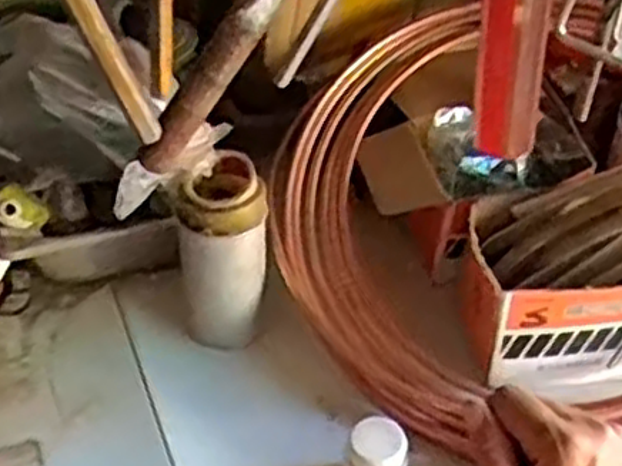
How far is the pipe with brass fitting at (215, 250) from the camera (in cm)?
59.7
